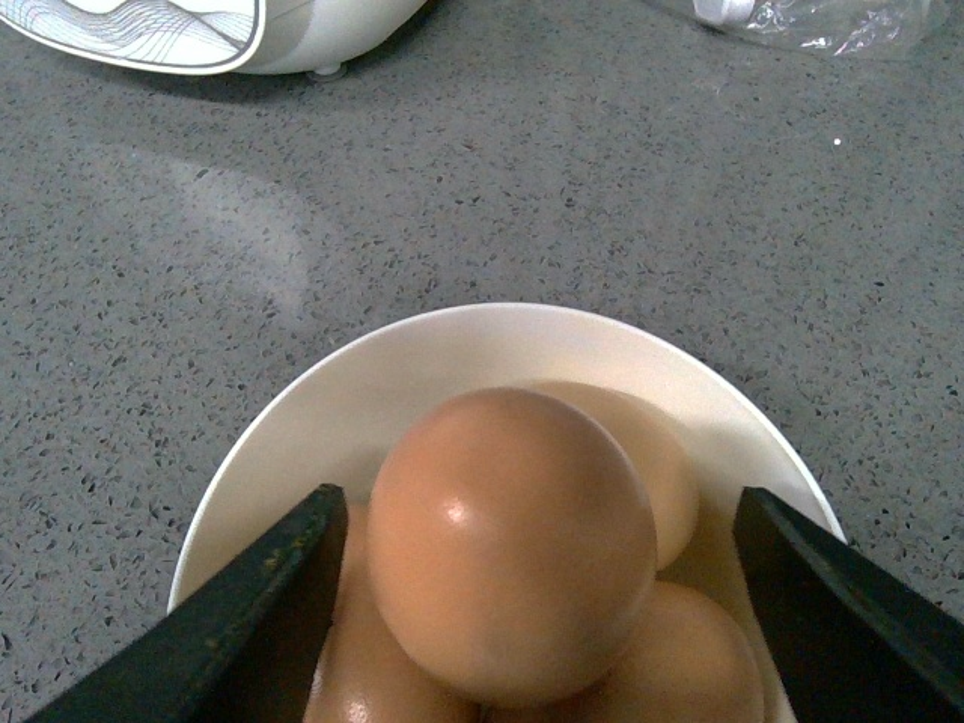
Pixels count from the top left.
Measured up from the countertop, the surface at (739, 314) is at 0.0 centimetres.
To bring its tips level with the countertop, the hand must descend 5.7 centimetres.
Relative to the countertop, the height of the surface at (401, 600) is 7.2 centimetres.
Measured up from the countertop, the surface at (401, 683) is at 4.6 centimetres.
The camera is 15.3 centimetres above the countertop.
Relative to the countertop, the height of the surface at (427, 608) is 7.4 centimetres.
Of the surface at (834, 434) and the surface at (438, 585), the surface at (834, 434) is lower.
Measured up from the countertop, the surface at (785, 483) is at 4.6 centimetres.
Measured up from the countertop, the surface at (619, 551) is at 7.8 centimetres.
